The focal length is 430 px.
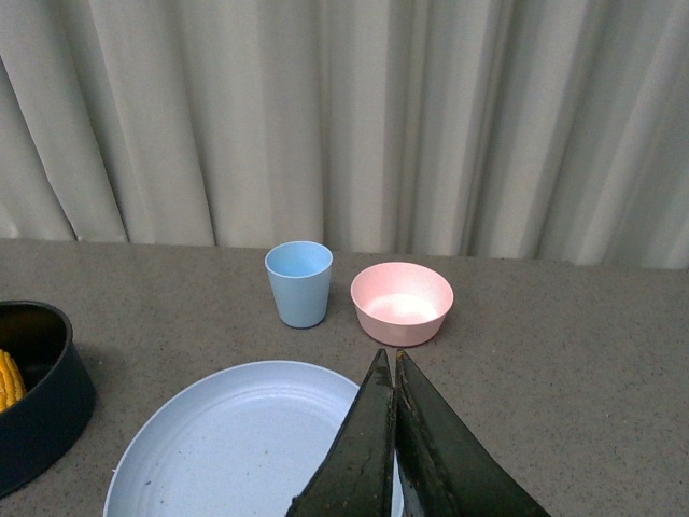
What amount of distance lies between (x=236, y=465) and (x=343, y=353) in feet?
0.553

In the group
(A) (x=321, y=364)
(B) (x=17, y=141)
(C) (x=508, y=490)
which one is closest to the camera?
(C) (x=508, y=490)

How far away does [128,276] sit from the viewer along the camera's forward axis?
0.615 m

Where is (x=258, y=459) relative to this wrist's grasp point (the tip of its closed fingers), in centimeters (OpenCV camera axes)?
(-8.1, 14.4, 26.2)

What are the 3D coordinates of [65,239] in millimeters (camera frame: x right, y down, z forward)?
(-465, -40, 705)

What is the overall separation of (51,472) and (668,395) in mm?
587

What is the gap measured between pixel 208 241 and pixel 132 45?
29.0cm

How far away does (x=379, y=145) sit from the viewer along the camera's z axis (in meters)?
0.589

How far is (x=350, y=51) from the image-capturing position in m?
0.537

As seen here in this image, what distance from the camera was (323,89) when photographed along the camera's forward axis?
57.3 centimetres

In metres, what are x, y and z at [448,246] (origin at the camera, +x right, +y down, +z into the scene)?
(0.162, -0.028, 0.671)

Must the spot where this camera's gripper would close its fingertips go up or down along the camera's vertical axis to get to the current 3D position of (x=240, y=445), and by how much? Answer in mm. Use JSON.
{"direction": "down", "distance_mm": 137}

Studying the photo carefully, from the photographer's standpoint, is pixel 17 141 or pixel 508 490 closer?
pixel 508 490

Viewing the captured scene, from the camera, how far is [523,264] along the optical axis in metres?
0.646

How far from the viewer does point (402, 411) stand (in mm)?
81

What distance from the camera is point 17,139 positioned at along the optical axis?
1.978ft

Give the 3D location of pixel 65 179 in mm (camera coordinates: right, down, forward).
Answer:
(-408, -123, 620)

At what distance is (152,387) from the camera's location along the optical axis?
44.4 cm

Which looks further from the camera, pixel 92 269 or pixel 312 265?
pixel 92 269

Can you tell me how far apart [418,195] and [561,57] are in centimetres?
25.4

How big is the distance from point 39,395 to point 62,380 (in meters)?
0.026

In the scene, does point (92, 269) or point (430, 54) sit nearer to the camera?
point (430, 54)

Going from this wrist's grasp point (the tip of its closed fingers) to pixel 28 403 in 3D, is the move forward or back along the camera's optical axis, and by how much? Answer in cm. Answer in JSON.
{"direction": "forward", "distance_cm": 22.9}

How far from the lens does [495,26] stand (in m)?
0.508

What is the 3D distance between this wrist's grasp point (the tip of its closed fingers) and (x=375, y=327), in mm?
384

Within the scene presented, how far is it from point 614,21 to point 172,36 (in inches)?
21.28

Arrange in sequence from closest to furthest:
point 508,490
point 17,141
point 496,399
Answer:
1. point 508,490
2. point 496,399
3. point 17,141
